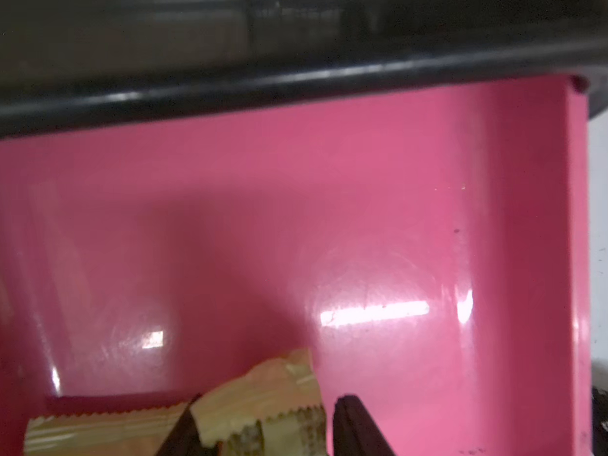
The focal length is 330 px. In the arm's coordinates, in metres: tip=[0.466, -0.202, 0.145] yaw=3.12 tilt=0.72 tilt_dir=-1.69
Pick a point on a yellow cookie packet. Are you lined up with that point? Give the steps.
Yellow cookie packet: at (266, 387)
Where the gripper would land if it went straight down: (276, 410)
Offset right in the image ≈ -0.004 m
Offset up in the image ≈ 0.008 m
Image right, in the arm's axes = (cos(yaw), sin(yaw)) = (cos(3.12), sin(3.12)) = (-1.000, 0.022)
Image up, in the arm's axes = (-sin(yaw), cos(yaw)) = (-0.022, -1.000)
Move = offset right * image right + offset up * image up = -0.004 * (-1.000, 0.022) + 0.008 * (-0.022, -1.000) = (0.004, -0.008) m
New position = tip + move = (0.466, -0.202) + (0.004, -0.008) = (0.470, -0.210) m
Length of the move = sqrt(0.004^2 + (-0.008)^2) = 0.009 m
Lined up (within 0.02 m)? 0.009 < 0.02, so yes
